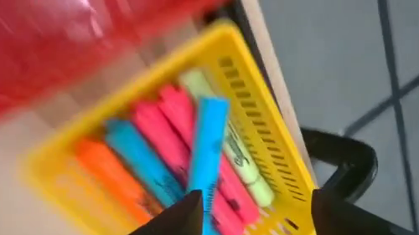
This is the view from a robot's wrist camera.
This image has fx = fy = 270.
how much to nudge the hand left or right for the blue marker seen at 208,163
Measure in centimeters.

Left 2.4cm.

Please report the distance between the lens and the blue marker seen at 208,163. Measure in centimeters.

16.1cm.

